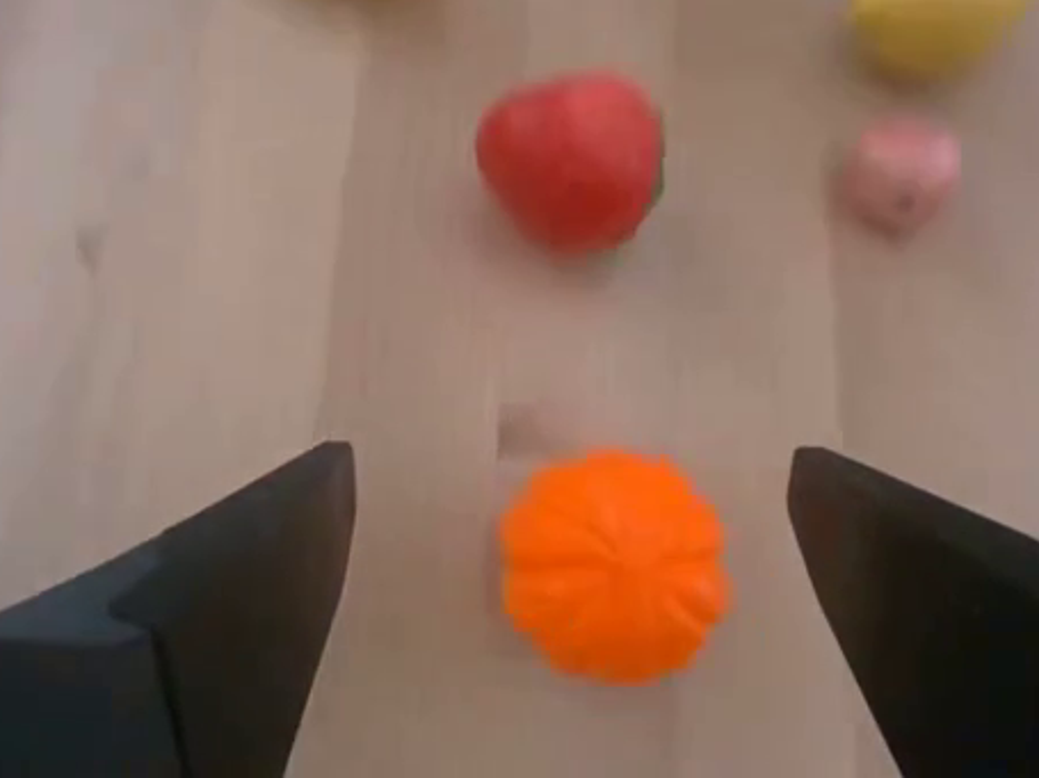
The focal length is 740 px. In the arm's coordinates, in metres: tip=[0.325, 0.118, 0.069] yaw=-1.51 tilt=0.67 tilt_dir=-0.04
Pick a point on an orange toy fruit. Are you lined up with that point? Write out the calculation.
Orange toy fruit: at (608, 530)
Going straight down, the gripper lands at: (539, 523)
Error right in the image ≈ 0.014 m
Error up in the image ≈ -0.002 m
Image right, in the arm's axes = (cos(yaw), sin(yaw)) = (cos(-1.51), sin(-1.51)) = (0.061, -0.998)
Image up, in the arm's axes = (-sin(yaw), cos(yaw)) = (0.998, 0.061)
Move = error right · image right + error up · image up = 0.014 · (0.061, -0.998) + (-0.002) · (0.998, 0.061) = (-0.001, -0.014) m
Target = tip + move = (0.325, 0.118) + (-0.001, -0.014) = (0.324, 0.104) m
Distance to move = √((-0.001)² + (-0.014)²) = 0.014 m
Lined up (within 0.02 m)? 0.014 < 0.02, so yes
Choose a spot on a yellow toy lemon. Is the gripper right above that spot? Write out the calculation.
Yellow toy lemon: at (937, 3)
Going straight down, the gripper lands at: (539, 523)
Error right in the image ≈ 0.113 m
Error up in the image ≈ 0.143 m
Image right, in the arm's axes = (cos(yaw), sin(yaw)) = (cos(-1.51), sin(-1.51)) = (0.061, -0.998)
Image up, in the arm's axes = (-sin(yaw), cos(yaw)) = (0.998, 0.061)
Move = error right · image right + error up · image up = 0.113 · (0.061, -0.998) + 0.143 · (0.998, 0.061) = (0.150, -0.104) m
Target = tip + move = (0.325, 0.118) + (0.150, -0.104) = (0.475, 0.014) m
Distance to move = √(0.150² + (-0.104)²) = 0.183 m
Lined up (within 0.02 m)? 0.183 ≥ 0.02, so no
